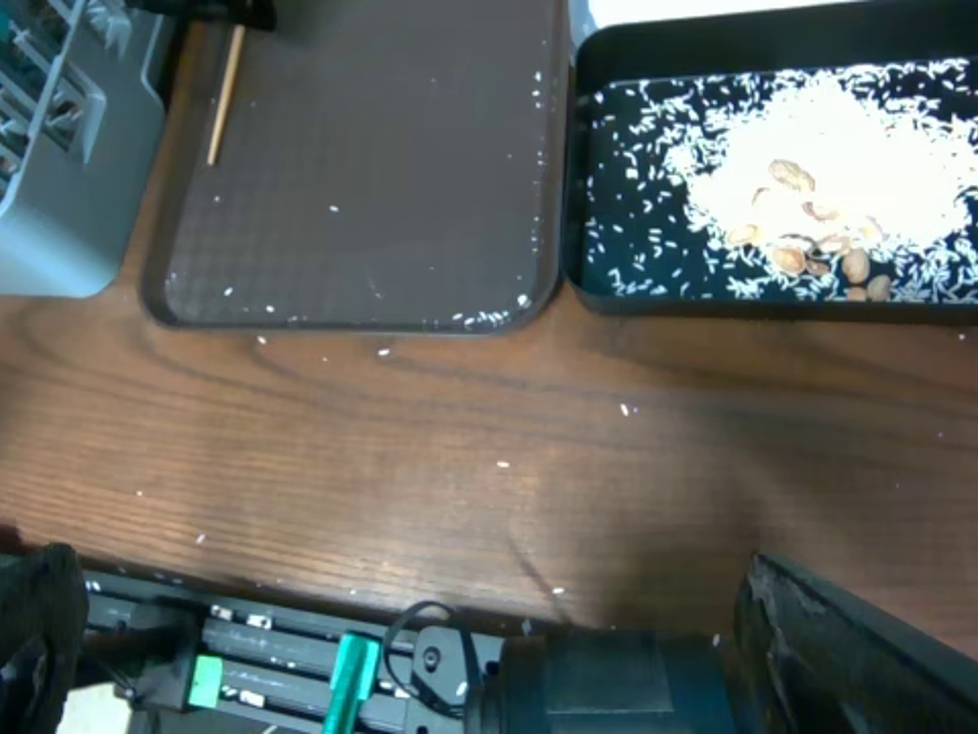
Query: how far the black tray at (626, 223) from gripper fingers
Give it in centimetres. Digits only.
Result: 35.5
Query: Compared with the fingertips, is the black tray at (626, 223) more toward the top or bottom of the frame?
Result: top
